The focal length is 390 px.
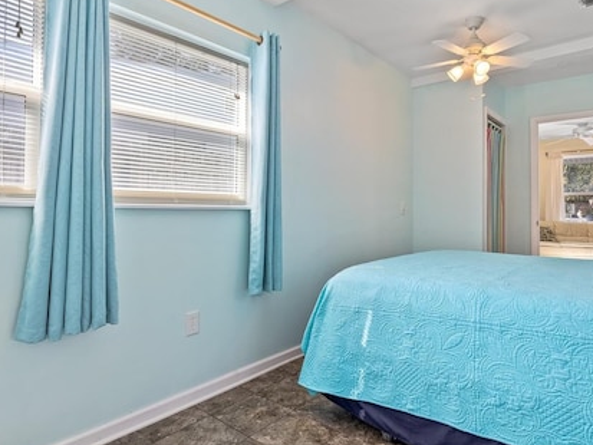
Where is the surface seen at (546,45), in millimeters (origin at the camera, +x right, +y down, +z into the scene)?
(2105, -1490, 3055)

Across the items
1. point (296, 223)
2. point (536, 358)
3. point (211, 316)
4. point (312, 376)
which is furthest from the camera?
point (296, 223)

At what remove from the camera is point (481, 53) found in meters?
2.68

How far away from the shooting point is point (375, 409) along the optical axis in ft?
5.63

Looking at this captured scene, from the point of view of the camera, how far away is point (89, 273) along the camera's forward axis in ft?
5.49

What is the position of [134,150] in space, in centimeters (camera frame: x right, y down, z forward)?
(-79, -36, 199)

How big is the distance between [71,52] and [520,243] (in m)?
4.30

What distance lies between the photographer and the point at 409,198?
13.0ft

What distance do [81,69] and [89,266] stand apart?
0.80 m

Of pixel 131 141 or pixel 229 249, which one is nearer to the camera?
pixel 131 141

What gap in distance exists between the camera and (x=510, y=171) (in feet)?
13.6

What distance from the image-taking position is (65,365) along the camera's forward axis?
1735mm

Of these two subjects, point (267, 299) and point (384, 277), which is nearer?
point (384, 277)

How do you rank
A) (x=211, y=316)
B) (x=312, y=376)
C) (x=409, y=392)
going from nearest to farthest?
(x=409, y=392) → (x=312, y=376) → (x=211, y=316)

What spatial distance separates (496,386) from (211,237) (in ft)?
5.18

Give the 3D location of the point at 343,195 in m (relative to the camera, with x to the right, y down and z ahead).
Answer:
(0.40, -0.22, 3.10)

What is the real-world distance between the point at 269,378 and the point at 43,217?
60.9 inches

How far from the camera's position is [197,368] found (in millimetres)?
2201

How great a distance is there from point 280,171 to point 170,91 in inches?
30.4

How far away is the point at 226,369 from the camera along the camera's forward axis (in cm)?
234

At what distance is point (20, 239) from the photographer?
1.61m

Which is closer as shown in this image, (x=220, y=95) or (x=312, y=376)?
(x=312, y=376)

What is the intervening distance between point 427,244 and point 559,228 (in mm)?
4848
